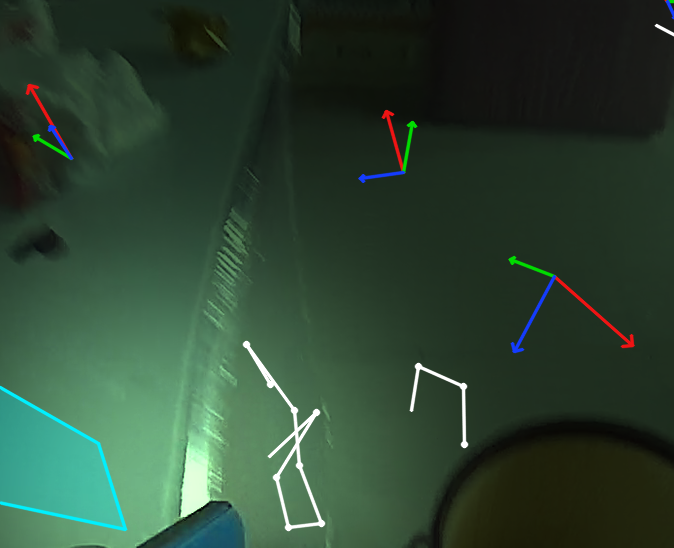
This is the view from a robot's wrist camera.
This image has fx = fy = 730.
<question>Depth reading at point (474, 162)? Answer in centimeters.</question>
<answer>187.0 cm</answer>
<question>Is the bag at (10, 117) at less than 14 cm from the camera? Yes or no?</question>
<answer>No</answer>
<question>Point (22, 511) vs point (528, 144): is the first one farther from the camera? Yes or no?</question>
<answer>No</answer>
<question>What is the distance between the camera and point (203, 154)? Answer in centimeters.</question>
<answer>36.9 cm</answer>
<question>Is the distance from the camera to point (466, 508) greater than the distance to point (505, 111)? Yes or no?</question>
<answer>No</answer>
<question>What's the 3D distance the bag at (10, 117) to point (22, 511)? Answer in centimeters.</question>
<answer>18.8 cm</answer>
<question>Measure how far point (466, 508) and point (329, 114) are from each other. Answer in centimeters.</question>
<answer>169.2 cm</answer>
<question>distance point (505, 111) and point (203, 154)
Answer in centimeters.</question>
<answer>173.2 cm</answer>
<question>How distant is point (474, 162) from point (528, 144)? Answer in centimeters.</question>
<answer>20.9 cm</answer>
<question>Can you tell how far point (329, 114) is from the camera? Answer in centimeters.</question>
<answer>206.6 cm</answer>
